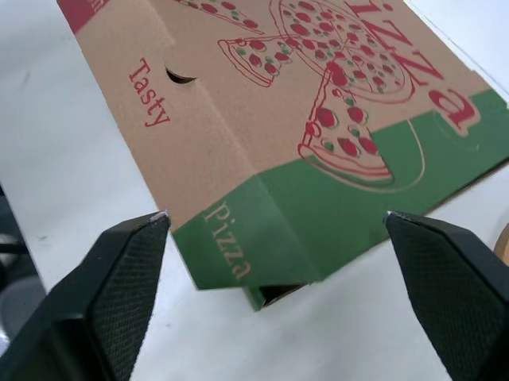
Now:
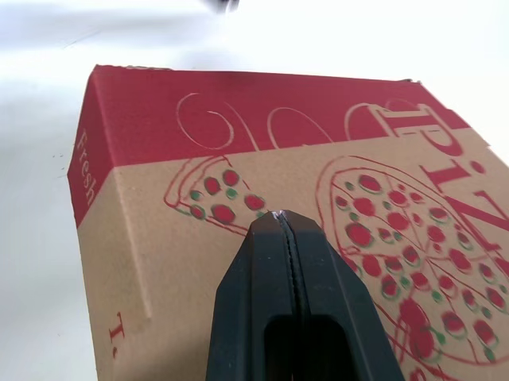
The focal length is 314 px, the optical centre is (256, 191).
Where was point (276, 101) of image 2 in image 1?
out of view
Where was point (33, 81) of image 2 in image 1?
out of view
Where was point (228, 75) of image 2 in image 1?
out of view
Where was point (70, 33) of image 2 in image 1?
out of view
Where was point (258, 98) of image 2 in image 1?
out of view
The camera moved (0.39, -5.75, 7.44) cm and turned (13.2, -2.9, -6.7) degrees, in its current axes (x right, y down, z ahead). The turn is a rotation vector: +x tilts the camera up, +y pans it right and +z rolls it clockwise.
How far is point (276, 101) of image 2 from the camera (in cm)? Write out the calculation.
In image 1: out of view, so can't triangulate
Estimated depth ≈ 14.8 cm
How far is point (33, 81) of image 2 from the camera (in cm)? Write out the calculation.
In image 1: out of view, so can't triangulate
Estimated depth ≈ 26.0 cm
